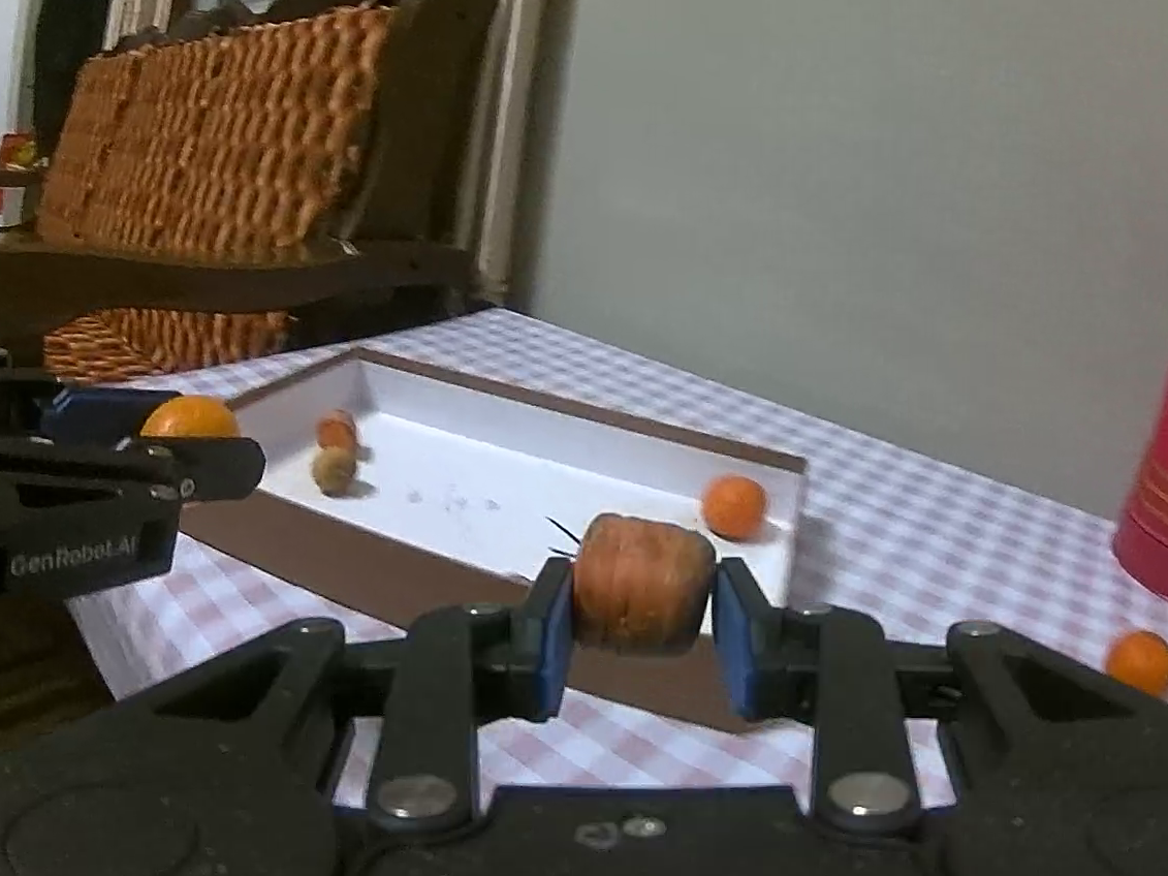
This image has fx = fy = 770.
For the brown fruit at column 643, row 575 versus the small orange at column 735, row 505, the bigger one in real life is the small orange.
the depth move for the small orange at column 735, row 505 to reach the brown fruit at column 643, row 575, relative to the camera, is closer
